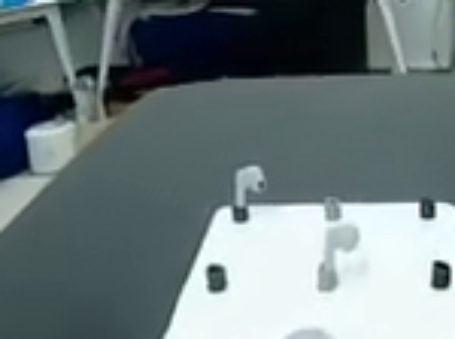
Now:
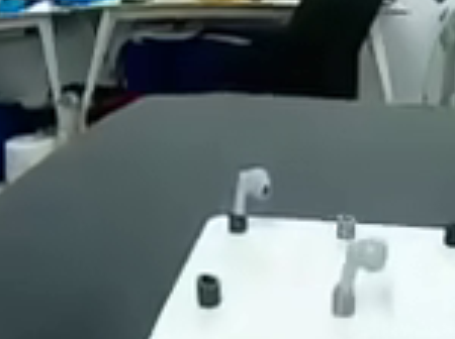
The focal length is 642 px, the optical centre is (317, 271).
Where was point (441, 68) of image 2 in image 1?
[448, 18]
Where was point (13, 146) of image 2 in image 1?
[34, 134]
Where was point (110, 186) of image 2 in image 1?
[129, 186]
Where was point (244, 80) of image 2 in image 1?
[253, 48]
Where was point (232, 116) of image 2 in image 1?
[235, 104]
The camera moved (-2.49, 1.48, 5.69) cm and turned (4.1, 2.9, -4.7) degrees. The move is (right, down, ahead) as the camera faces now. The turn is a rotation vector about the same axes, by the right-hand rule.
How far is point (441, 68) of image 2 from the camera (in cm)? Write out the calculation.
In image 1: (448, 18)
Lens distortion: too large to triangulate
Estimated depth ≈ 280.3 cm
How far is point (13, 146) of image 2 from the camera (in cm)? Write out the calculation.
In image 1: (34, 134)
Lens distortion: too large to triangulate
Estimated depth ≈ 247.7 cm
